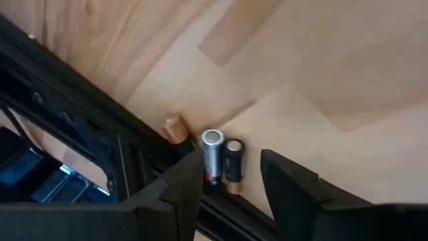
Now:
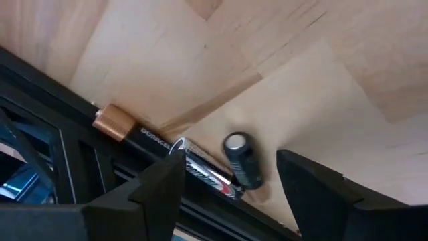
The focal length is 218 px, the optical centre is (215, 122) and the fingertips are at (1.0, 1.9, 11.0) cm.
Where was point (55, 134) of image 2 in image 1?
[114, 137]
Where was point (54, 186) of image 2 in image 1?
[115, 177]
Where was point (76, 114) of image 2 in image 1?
[128, 124]
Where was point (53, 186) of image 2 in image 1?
[113, 175]
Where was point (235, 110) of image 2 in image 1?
[238, 123]
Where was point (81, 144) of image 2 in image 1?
[130, 145]
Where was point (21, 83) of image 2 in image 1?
[95, 102]
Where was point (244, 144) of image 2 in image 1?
[240, 149]
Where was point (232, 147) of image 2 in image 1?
[231, 149]
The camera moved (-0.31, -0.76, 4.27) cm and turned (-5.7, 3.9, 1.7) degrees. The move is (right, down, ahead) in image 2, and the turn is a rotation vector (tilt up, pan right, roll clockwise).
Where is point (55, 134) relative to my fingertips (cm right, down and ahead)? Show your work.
In image 1: (114, 137)
Lens distortion: small
Corrected for the turn = (114, 137) rotated by (5.7, -3.9, -1.7) degrees = (96, 119)
Shift in x = 96 - 55 = 41 px
Pixels from centre = 96 - 215 = -119 px
Depth = (focal length * move right - pixels from centre * move ahead) / shift = (218 * (-0.31) - (-119) * 4.27) / 41 = (-67.58 - (-508.13)) / 41 = 440.55 / 41 = 10.7 cm
Right of the camera = (x - centre x) * depth / focal length = (55 - 215) * 10.7 / 218 = -7.9 cm
Down from the camera = (y - centre y) * depth / focal length = (134 - 122) * 10.7 / 218 = 0.6 cm
From the fingertips = (right, down, depth) - fingertips = (-7.9, 0.6, 10.7) - (1.0, 1.9, 11.0) = (-8.9, -1.3, -0.3) cm
Would the fingertips close on that exact spot? no
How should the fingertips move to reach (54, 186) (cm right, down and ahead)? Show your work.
In image 1: (115, 177)
Lens distortion: small
Corrected for the turn = (115, 177) rotated by (5.7, -3.9, -1.7) degrees = (100, 159)
Shift in x = 100 - 54 = 46 px
Pixels from centre = 100 - 215 = -115 px
Depth = (focal length * move right - pixels from centre * move ahead) / shift = (218 * (-0.31) - (-115) * 4.27) / 46 = (-67.58 - (-491.05)) / 46 = 423.47 / 46 = 9.2 cm
Right of the camera = (x - centre x) * depth / focal length = (54 - 215) * 9.2 / 218 = -6.8 cm
Down from the camera = (y - centre y) * depth / focal length = (186 - 122) * 9.2 / 218 = 2.7 cm
From the fingertips = (right, down, depth) - fingertips = (-6.8, 2.7, 9.2) - (1.0, 1.9, 11.0) = (-7.8, 0.8, -1.8) cm
Would the fingertips close on that exact spot? no
